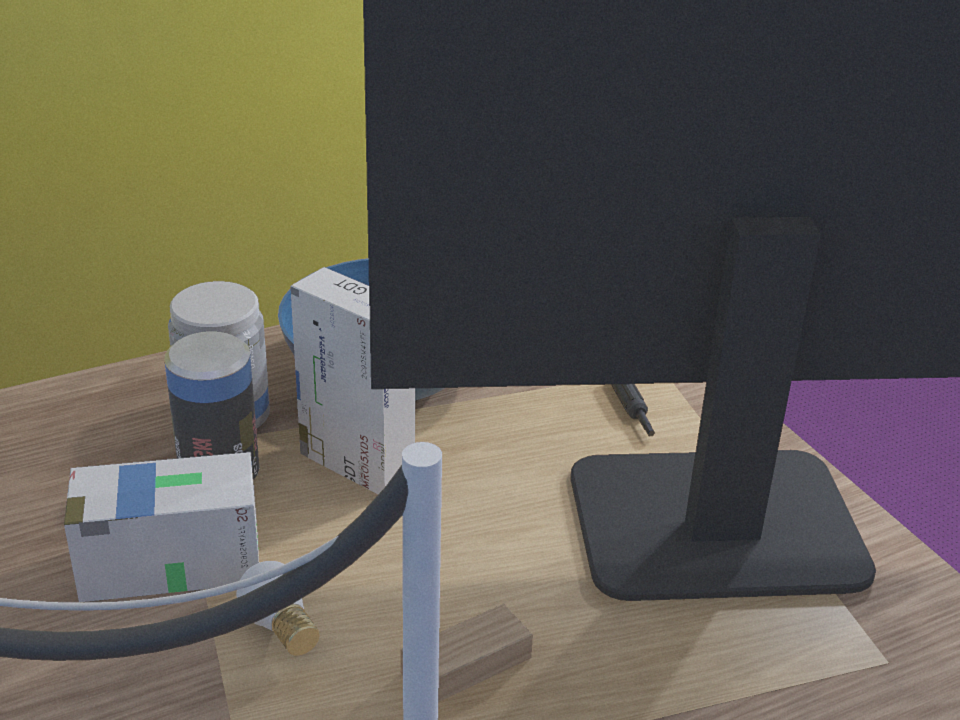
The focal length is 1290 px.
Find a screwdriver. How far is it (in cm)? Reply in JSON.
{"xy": [634, 405], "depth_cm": 114.9}
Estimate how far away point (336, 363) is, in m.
1.019
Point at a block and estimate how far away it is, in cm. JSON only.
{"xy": [480, 649], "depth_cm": 88.8}
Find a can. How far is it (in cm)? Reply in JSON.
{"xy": [212, 396], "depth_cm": 99.6}
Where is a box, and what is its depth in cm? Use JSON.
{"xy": [340, 384], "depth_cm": 102.8}
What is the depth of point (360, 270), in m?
1.245
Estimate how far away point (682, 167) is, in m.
0.859
